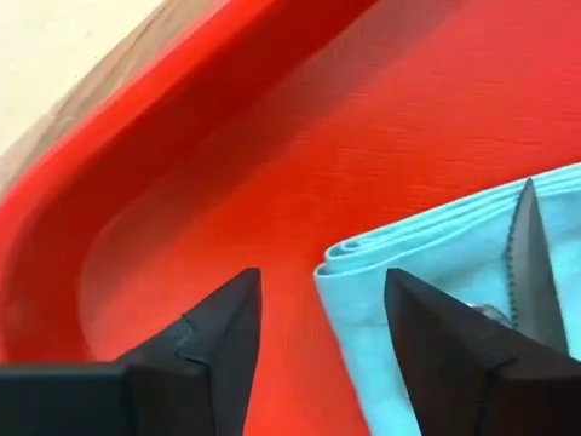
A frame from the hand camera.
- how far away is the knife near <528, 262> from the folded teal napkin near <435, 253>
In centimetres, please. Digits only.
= 3.2
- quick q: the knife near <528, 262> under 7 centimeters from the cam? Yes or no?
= no
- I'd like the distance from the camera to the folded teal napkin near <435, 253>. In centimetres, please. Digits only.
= 12.4
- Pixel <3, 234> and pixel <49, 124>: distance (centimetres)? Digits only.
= 4.1
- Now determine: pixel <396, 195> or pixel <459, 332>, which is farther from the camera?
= pixel <396, 195>
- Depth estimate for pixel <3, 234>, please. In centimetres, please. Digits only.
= 10.8
